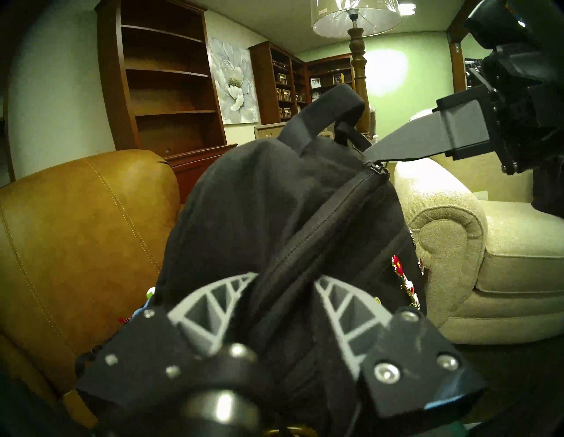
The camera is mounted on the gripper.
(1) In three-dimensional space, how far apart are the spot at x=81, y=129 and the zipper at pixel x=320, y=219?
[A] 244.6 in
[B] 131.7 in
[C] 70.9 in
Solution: [C] 70.9 in
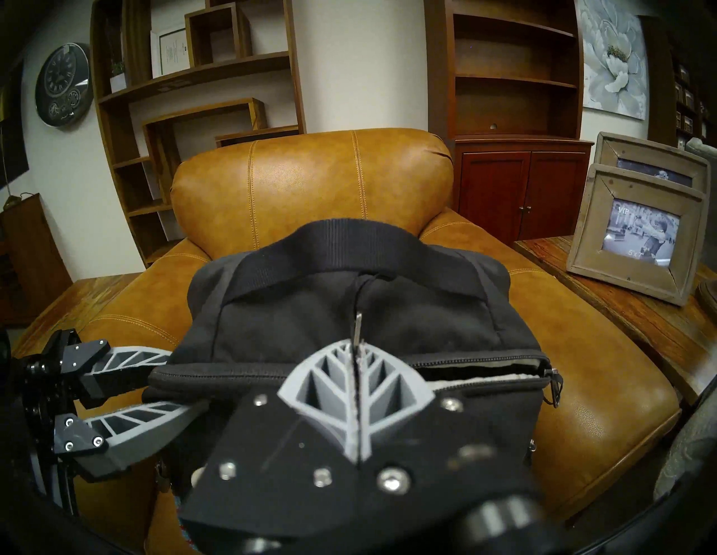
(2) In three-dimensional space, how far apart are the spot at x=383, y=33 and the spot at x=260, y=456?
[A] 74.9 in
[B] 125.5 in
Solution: [A] 74.9 in
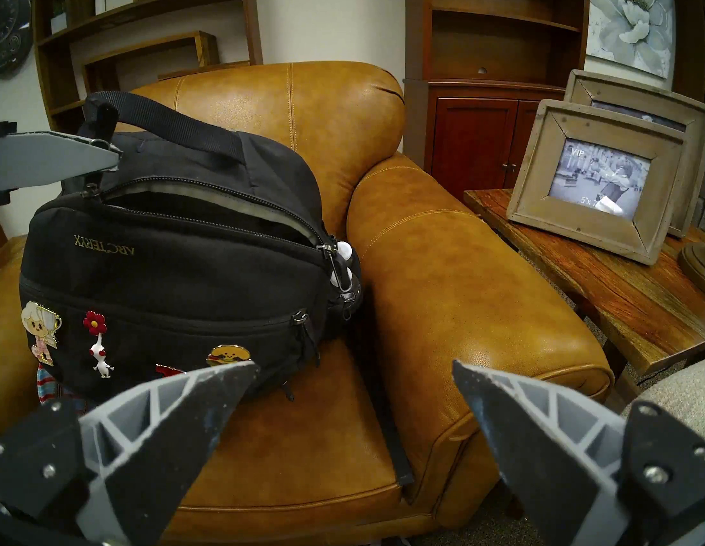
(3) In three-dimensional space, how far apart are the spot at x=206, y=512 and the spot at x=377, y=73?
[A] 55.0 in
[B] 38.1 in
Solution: [B] 38.1 in
